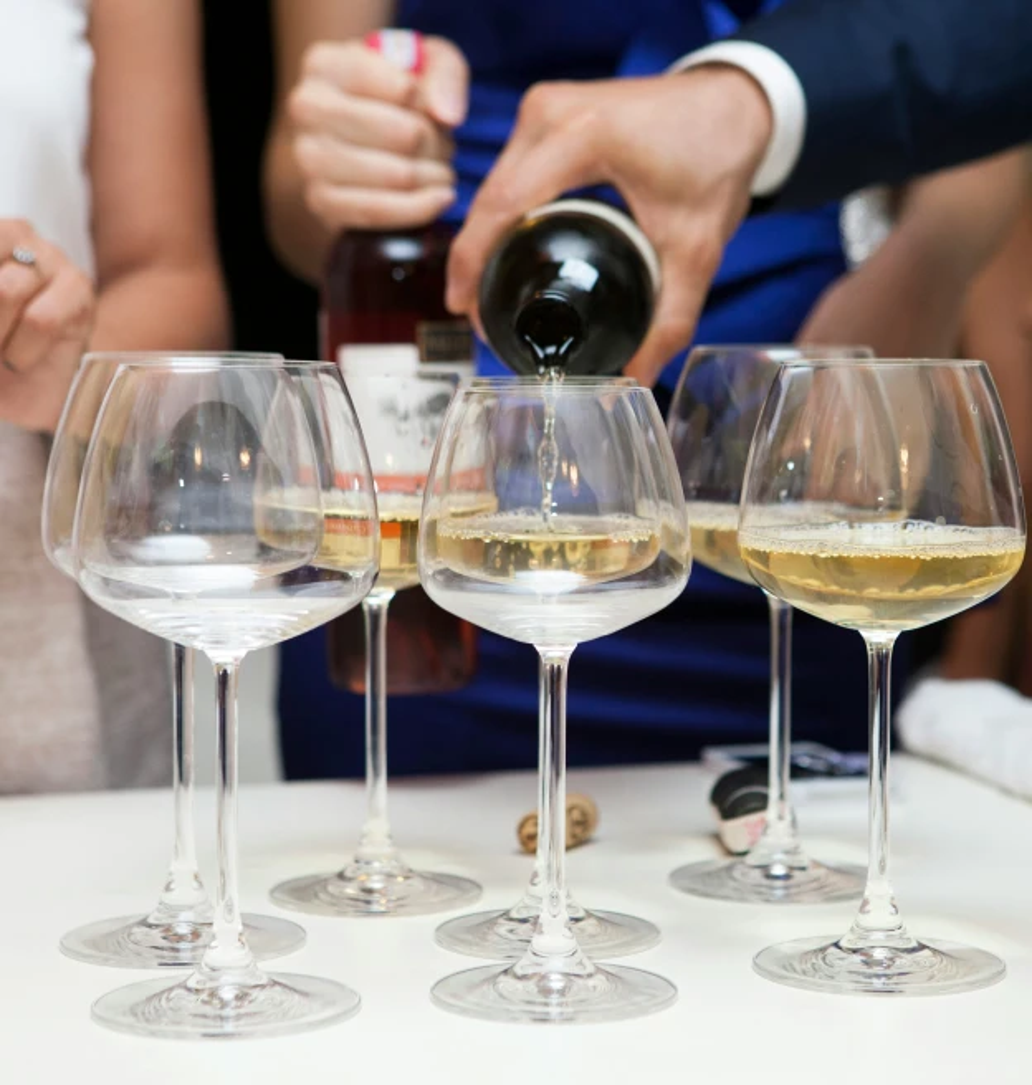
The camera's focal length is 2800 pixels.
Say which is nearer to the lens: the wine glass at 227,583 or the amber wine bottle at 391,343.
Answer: wine glass
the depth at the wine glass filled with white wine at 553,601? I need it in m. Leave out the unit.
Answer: 0.937
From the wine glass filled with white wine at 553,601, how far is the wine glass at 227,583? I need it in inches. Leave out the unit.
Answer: 4.3
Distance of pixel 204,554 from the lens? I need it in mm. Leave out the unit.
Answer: 908
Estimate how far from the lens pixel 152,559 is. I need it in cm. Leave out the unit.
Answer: 91.3
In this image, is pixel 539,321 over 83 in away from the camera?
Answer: no
